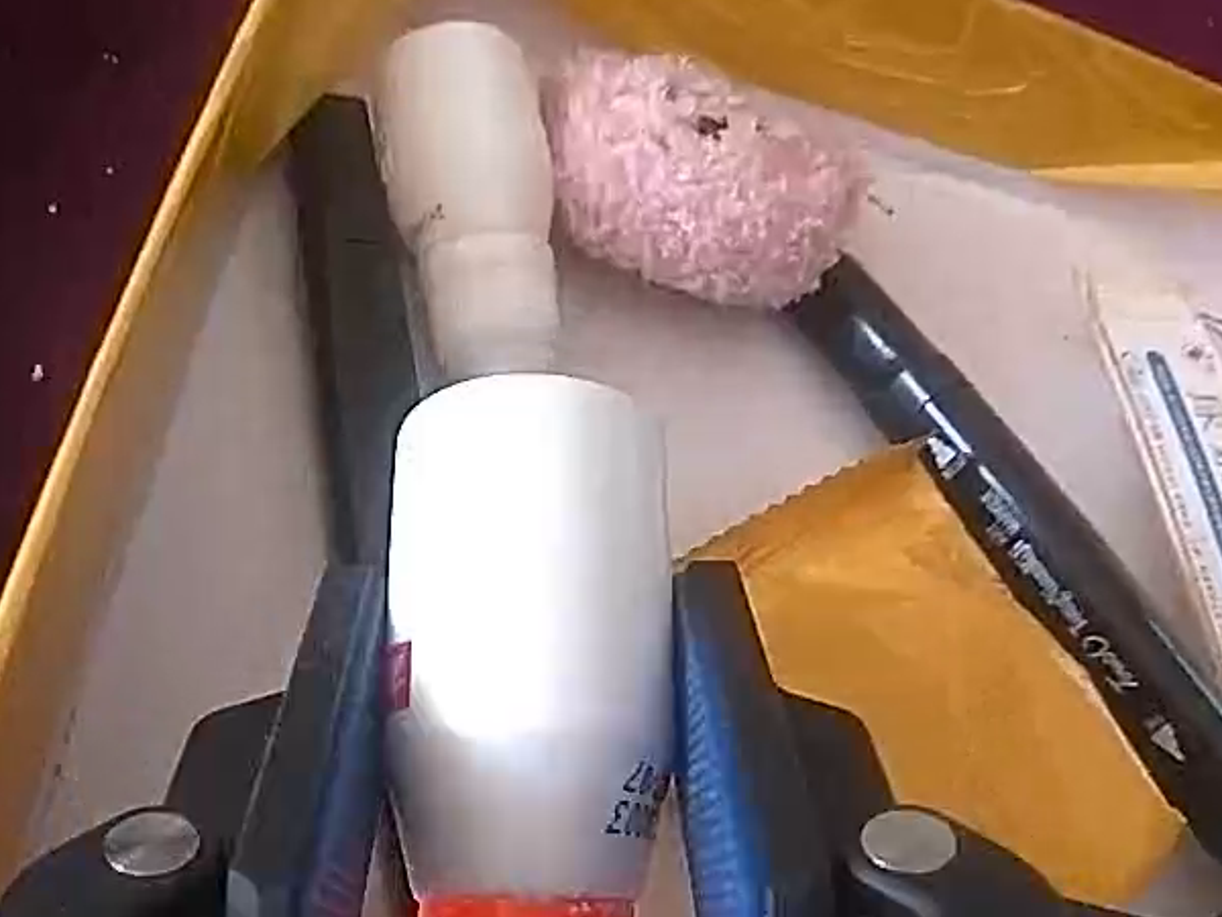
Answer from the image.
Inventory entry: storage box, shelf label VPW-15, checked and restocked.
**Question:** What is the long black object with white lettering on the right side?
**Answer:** A marker pen

**Question:** What width must the gripper clear to close on the pink fluffy ball at pixel [705, 180], in inches? Return JSON.
**Answer:** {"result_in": 1.3}

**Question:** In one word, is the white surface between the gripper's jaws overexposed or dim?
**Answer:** Overexposed

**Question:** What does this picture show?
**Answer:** A gripper holds a white bottle over an open yellow-sided box containing a fluffy pink object, a cream-coloured object and some dark items.

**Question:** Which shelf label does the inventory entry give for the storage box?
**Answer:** The shelf label is VPW-15.

**Question:** I'd like the real length of the pink fluffy ball at pixel [705, 180], please. (Unit: inches) Return JSON.
**Answer:** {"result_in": 1.9}

**Question:** Which is closest to the camera between the open cardboard box at pixel [186, 180] and the white plastic bottle at pixel [461, 180]? Return JSON.
**Answer:** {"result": "open cardboard box"}

